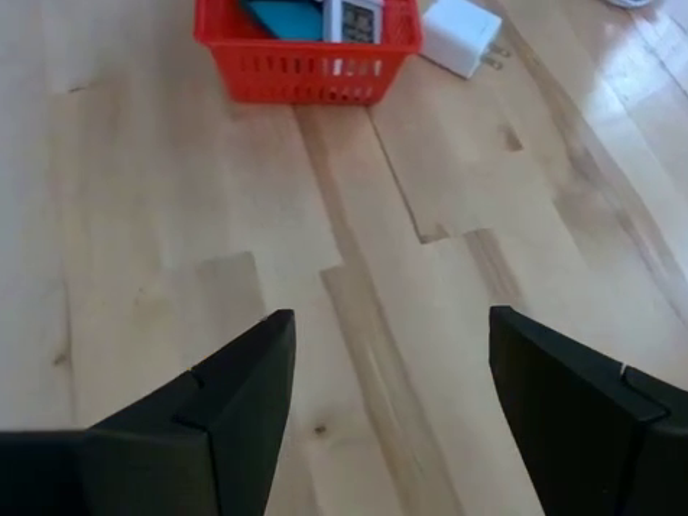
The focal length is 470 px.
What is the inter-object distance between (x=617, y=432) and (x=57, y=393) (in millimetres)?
219

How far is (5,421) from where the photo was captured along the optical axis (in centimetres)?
20.0

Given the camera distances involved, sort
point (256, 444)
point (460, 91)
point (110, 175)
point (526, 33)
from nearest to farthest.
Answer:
point (256, 444) < point (110, 175) < point (460, 91) < point (526, 33)

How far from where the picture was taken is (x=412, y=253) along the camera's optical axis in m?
0.25

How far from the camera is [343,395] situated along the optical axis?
0.22 meters

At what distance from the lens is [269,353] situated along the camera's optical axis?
0.08 metres

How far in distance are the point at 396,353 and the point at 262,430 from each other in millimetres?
154

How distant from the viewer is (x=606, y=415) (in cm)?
6.4

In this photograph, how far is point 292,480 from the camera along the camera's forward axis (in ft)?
0.66

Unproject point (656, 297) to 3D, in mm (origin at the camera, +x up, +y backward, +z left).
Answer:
(-22, -256, -175)

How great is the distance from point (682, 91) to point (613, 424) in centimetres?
36.0

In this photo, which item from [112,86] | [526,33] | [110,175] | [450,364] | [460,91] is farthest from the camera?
[526,33]

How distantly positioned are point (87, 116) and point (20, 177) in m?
0.05

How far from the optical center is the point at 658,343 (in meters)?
0.24

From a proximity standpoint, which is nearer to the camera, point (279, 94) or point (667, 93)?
point (279, 94)

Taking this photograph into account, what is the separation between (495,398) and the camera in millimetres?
225

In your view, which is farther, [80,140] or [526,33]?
[526,33]

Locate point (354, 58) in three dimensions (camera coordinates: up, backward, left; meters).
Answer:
(0.102, -0.238, -0.006)

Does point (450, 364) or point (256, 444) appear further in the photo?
point (450, 364)

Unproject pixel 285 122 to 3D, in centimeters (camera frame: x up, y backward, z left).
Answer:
(8.0, -27.6, 3.4)

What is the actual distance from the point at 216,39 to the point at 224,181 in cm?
7.1

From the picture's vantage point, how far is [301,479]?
203mm

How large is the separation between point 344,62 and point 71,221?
0.16 metres
